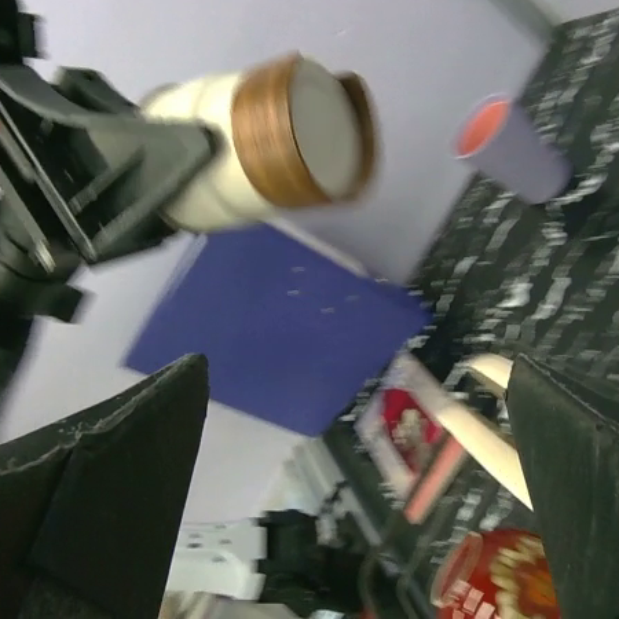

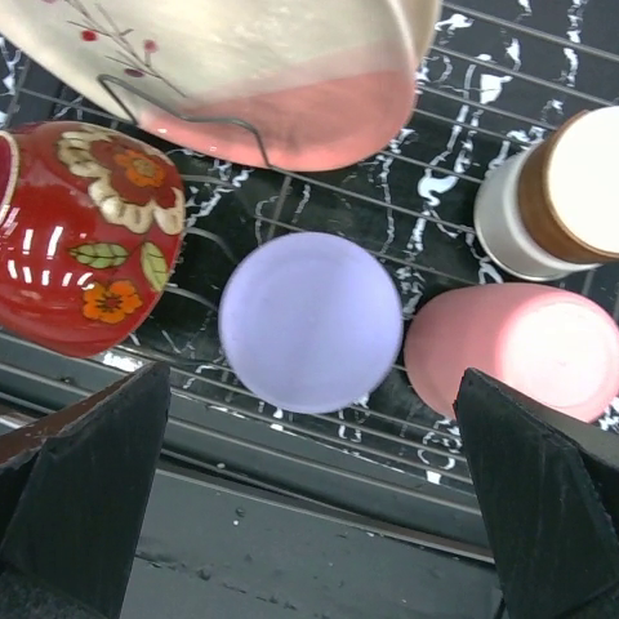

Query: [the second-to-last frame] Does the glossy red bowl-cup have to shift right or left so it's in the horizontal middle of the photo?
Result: left
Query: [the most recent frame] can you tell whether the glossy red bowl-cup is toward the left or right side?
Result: left
